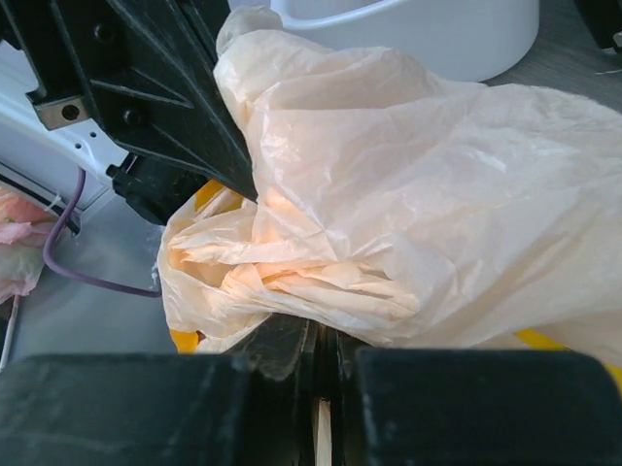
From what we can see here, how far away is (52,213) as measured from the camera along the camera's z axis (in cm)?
75.7

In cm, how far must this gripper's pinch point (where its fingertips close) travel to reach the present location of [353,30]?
33.2

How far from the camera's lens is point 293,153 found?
0.11 metres

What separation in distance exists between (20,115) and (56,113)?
1.040 feet

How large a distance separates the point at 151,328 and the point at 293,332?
488mm

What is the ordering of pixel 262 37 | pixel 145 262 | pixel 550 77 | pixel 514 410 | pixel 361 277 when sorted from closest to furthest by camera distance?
1. pixel 514 410
2. pixel 361 277
3. pixel 262 37
4. pixel 550 77
5. pixel 145 262

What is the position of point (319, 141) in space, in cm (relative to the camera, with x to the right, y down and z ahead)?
(0.2, -2.4, 10.9)

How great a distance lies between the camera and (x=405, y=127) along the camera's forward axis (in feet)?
0.38

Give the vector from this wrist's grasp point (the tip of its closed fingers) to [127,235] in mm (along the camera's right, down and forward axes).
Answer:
(-292, -14, 526)

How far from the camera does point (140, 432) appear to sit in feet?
0.10

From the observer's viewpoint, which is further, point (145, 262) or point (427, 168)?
point (145, 262)

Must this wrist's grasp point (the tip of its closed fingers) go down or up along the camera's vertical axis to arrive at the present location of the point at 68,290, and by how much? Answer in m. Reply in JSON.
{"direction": "down", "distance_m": 0.074}

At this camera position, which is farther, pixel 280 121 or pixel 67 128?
pixel 67 128

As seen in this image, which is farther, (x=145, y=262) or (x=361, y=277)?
(x=145, y=262)

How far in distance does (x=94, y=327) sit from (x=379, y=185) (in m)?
0.60

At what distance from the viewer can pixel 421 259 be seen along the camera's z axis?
95 millimetres

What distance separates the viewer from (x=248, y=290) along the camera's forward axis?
11.1cm

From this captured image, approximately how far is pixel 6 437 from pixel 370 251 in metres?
0.08

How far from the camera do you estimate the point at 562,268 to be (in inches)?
3.88

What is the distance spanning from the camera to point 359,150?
0.360 ft

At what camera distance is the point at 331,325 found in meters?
0.10

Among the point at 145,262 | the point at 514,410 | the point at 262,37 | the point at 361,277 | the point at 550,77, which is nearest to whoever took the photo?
the point at 514,410

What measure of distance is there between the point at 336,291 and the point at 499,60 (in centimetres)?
41.7

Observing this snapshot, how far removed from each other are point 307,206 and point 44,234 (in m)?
0.79

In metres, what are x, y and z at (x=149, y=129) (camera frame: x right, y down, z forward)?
(-0.062, -0.040, 0.163)

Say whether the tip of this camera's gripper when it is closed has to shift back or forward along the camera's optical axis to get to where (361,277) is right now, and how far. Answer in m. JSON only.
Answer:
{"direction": "back", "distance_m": 0.051}

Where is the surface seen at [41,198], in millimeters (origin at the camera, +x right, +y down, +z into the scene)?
(-466, -60, 746)
